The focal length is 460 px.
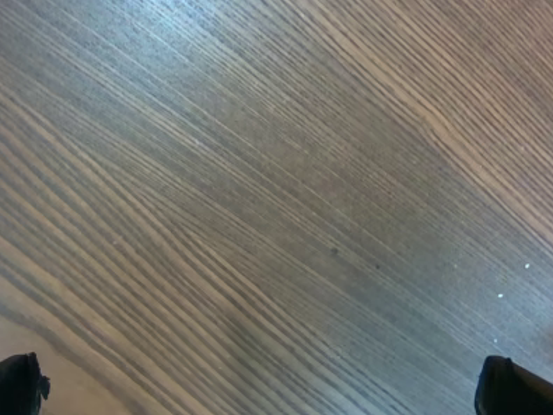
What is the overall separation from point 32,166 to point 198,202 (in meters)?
0.093

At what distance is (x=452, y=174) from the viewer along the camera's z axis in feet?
0.812

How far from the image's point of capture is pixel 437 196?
0.250 m

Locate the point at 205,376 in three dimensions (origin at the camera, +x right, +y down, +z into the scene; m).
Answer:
(-0.044, 0.104, 0.275)

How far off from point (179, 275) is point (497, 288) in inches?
7.19

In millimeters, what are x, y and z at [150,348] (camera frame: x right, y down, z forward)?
(-76, 85, 271)

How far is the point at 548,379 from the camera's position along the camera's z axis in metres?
0.276

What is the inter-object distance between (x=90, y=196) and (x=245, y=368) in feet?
0.446

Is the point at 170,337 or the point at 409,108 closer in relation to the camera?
the point at 409,108

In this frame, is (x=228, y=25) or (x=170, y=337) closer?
(x=228, y=25)

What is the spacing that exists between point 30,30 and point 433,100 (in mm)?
211

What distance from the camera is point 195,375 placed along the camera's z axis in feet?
0.901

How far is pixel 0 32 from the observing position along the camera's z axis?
0.231 metres

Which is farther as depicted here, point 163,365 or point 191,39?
point 163,365

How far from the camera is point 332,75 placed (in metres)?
0.236

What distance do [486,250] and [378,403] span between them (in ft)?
0.372

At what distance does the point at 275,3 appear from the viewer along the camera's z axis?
0.228 meters

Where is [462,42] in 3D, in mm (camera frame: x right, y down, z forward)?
(94, -83, 233)

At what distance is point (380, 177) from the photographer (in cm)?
24.8

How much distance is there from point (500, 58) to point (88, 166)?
22.3cm

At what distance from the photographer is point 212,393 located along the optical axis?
0.278 meters
